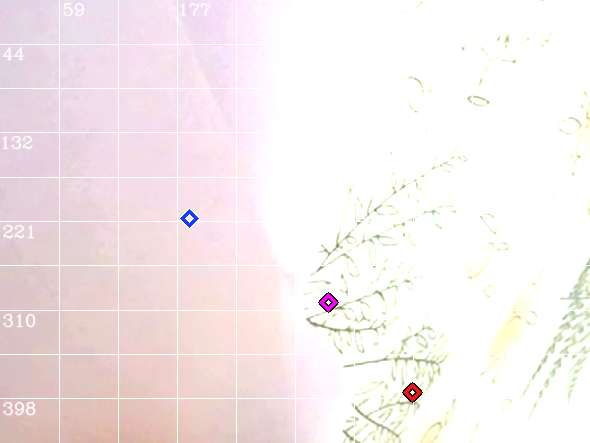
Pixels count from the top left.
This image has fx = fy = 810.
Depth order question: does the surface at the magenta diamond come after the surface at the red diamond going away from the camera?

No.

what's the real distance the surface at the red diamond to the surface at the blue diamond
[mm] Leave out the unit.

98

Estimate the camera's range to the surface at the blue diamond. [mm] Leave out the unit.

79

